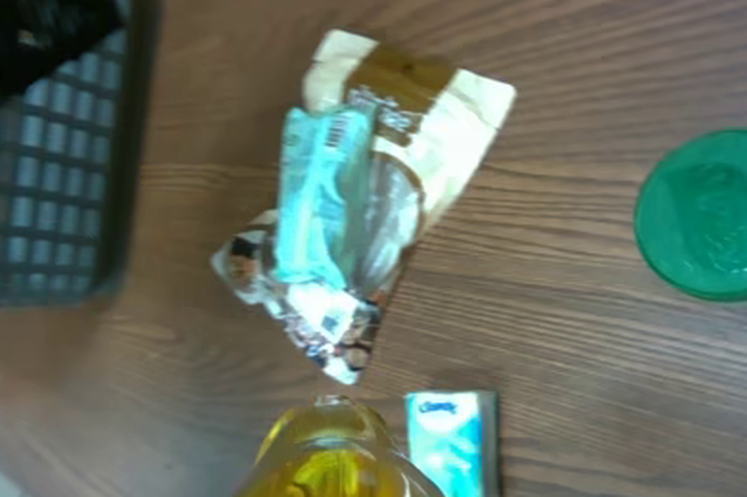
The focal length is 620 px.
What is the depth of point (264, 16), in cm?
54.2
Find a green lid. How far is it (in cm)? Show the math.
Position in the image: (732, 200)
Edge pixels: (732, 131), (732, 300)
Size in pixels = 300 - 131 = 169 px
Physical size ≈ 6.4 cm
Distance = focal length · physical size / size in pixels = 620 · 6.4 / 169 = 23.5 cm
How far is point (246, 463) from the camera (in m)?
0.531
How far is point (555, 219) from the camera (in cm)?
36.5
